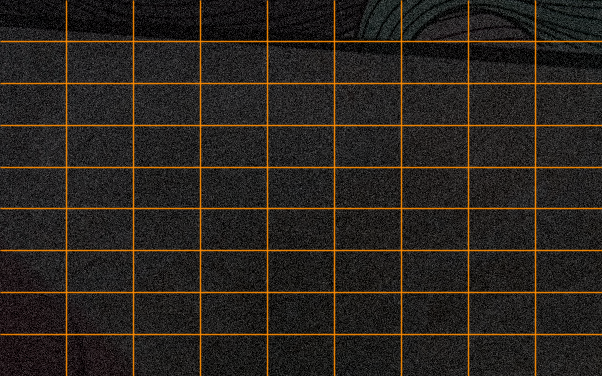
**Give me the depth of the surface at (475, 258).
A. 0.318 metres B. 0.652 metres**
A

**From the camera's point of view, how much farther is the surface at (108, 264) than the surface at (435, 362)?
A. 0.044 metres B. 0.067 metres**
B

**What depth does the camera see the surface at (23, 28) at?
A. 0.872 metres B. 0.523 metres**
B

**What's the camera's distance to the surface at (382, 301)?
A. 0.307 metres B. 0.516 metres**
A

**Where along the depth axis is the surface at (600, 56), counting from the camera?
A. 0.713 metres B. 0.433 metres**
B

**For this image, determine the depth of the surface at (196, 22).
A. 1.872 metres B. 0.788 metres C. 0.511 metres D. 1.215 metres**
C

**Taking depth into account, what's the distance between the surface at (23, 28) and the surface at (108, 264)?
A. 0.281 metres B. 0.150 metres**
A

